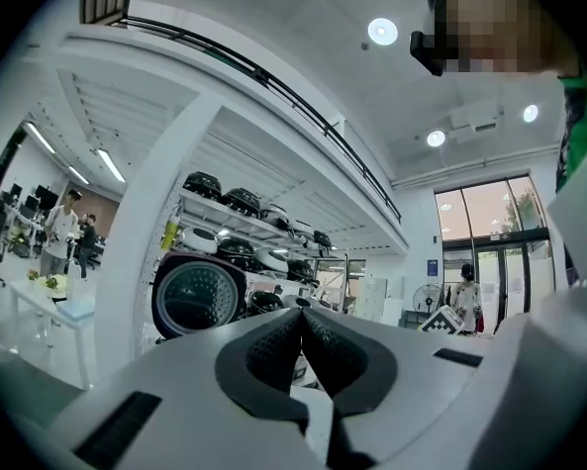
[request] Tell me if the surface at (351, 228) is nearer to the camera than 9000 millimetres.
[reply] Yep.
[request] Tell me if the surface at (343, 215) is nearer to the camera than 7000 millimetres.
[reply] Yep.
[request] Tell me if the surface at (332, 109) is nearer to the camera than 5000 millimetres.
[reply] Yep.
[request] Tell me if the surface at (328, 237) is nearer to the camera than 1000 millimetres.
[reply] Nope.
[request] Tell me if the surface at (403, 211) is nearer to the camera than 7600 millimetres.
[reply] Yep.
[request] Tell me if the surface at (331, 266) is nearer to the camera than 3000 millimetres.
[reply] Nope.
